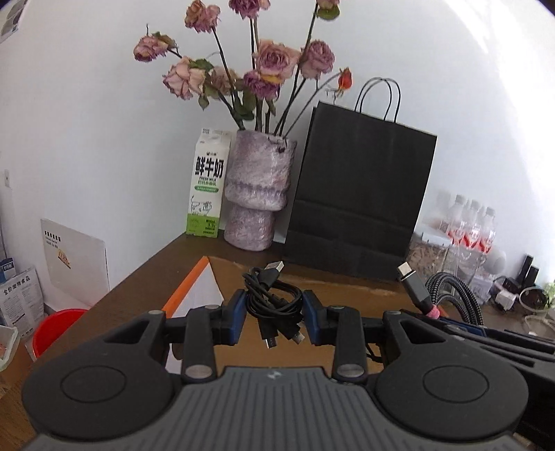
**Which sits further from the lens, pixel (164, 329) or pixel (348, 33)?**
That's pixel (348, 33).

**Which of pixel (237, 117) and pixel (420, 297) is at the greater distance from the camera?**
That would be pixel (237, 117).

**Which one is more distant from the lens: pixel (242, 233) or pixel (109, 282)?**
Pixel (109, 282) lies farther out.

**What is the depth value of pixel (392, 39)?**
Looks like 45.9 cm.

